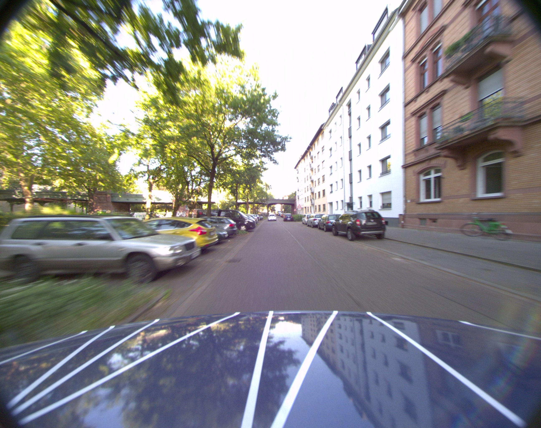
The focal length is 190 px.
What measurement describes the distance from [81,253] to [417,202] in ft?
55.0

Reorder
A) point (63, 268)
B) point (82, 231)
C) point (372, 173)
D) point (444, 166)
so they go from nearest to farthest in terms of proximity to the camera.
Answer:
point (63, 268) < point (82, 231) < point (444, 166) < point (372, 173)

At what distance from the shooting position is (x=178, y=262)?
4.45 meters

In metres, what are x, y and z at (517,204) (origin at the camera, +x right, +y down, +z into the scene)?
(9.98, -0.47, 7.70)

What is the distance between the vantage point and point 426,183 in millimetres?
13851

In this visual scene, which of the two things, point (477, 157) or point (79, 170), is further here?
point (79, 170)

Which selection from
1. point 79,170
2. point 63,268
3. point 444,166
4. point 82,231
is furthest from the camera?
point 79,170

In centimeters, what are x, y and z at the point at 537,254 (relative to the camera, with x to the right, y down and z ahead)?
(852, 123, 609)

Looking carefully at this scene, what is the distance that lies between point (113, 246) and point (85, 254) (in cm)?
59

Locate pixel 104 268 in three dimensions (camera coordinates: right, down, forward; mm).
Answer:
(-3619, 1132, 4113)

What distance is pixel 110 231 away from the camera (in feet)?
14.7

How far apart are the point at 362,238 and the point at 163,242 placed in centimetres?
1110

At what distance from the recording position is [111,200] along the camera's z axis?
4185cm

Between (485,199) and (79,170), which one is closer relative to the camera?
(485,199)

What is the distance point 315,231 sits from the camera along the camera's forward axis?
1774cm

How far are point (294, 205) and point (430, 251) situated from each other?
68.8 meters

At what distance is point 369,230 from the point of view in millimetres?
9752

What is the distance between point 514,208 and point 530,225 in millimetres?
844

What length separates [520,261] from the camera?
5555 millimetres

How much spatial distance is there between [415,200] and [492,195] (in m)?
3.67

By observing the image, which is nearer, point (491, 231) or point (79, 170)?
point (491, 231)

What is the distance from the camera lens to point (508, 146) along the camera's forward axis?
302 inches

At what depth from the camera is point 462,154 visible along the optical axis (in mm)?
9699
